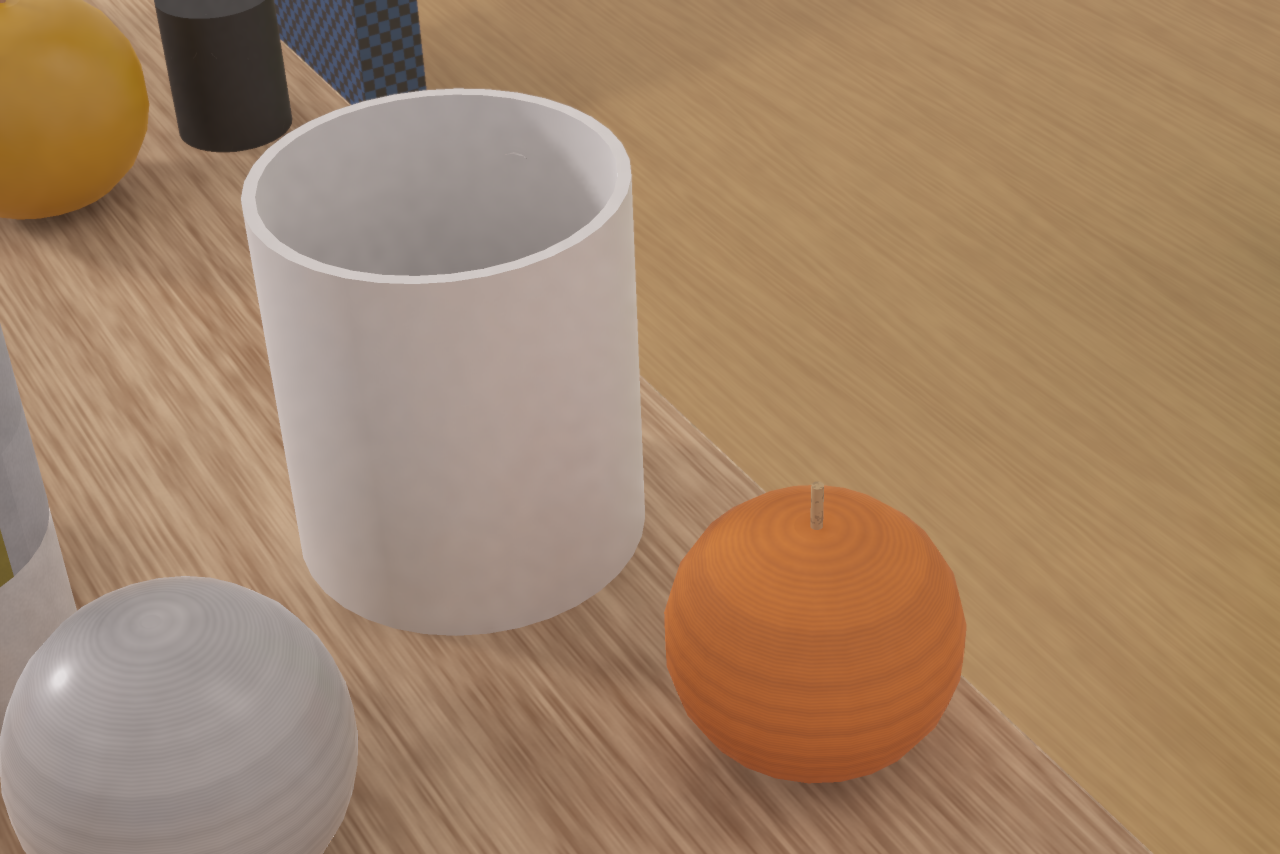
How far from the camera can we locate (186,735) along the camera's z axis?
35.2 centimetres

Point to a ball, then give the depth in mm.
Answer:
[179,728], 352 mm

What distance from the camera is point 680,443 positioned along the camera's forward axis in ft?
1.68

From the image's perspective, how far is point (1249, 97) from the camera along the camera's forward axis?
204.7 centimetres

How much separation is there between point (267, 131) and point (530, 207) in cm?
19.5

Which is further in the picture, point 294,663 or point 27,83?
point 27,83

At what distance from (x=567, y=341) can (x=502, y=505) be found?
0.134ft

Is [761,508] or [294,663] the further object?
[761,508]

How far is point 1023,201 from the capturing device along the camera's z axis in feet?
6.22

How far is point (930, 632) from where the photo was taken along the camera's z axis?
0.39 m

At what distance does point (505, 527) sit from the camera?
0.44m

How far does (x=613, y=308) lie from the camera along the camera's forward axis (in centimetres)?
43.0

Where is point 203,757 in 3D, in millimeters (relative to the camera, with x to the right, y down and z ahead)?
(-77, 58, 352)

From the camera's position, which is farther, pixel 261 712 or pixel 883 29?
pixel 883 29

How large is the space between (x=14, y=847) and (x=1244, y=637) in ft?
3.75

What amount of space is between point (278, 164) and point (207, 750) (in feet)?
0.49

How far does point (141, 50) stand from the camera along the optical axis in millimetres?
704

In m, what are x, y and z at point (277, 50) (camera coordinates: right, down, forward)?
(-0.115, -0.120, 0.637)
